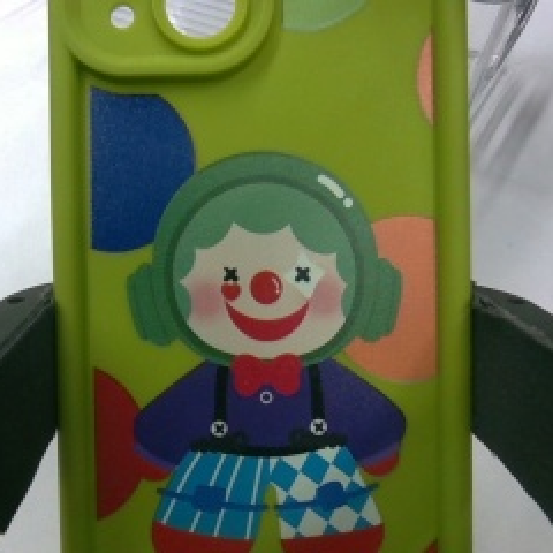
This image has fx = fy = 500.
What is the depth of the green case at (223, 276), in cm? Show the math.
Real span: about 6.8 cm
Endpoints: (56, 276), (468, 276)
Span in the image = 468 - 56 = 412 px
Depth = focal length * real span / span in the image = 500 * 6.8 / 412 = 8.3 cm
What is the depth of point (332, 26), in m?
0.081
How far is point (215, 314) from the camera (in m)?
0.083
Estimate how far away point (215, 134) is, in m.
0.082
